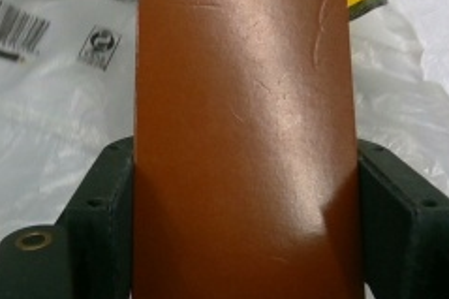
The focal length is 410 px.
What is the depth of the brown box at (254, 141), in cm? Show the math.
Real span ~ 4.8 cm
Opposite edges: (136, 141), (356, 141)
Span in the image = 356 - 136 = 220 px
Depth = focal length * real span / span in the image = 410 * 4.8 / 220 = 8.9 cm
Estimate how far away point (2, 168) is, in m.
0.172
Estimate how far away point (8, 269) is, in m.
0.061
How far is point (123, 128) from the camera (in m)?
0.184
